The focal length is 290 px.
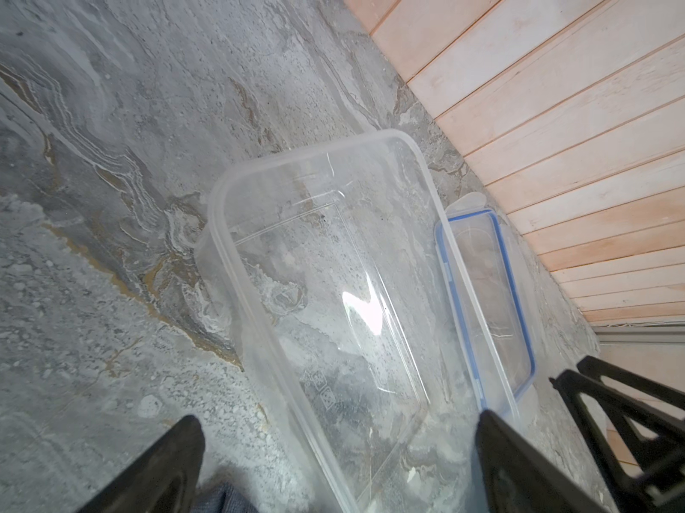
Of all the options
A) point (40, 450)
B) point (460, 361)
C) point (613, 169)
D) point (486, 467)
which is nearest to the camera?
point (486, 467)

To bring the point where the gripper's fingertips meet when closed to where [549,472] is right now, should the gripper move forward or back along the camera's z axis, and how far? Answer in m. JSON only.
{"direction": "back", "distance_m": 0.026}

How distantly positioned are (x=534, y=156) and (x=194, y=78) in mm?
444

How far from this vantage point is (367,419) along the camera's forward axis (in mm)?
227

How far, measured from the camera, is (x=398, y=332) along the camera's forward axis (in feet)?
0.874

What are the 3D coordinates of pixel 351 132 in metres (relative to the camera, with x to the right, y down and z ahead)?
(0.009, -0.111, 0.278)

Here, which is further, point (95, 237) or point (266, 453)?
point (266, 453)

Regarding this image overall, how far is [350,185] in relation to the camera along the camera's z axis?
263mm

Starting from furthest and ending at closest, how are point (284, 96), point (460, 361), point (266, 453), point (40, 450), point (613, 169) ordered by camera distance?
point (613, 169) > point (460, 361) > point (284, 96) > point (266, 453) > point (40, 450)

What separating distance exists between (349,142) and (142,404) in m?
0.238

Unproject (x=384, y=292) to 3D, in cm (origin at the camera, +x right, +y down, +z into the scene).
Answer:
(3.8, 3.1, 26.4)

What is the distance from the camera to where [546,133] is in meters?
0.393

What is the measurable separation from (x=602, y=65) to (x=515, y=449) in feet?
1.376

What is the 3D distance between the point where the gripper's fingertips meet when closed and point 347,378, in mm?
134

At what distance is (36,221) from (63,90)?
0.067m

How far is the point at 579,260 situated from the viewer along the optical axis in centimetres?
56.5

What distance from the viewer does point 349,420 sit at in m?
0.216

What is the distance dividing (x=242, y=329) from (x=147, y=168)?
0.105m

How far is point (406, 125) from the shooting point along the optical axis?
337 mm

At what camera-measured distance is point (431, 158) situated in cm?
35.7

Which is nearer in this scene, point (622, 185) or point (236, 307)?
point (236, 307)

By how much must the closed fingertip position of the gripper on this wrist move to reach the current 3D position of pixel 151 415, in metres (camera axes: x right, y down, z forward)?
(-0.097, 0.024, 0.051)

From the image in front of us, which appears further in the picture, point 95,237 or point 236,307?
point 236,307

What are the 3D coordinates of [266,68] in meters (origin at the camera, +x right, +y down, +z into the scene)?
(-0.060, -0.140, 0.230)

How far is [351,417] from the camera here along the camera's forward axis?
0.218 meters

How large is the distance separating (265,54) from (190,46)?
0.190ft

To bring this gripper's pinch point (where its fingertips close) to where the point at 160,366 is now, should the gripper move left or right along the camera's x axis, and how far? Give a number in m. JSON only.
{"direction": "left", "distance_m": 0.096}
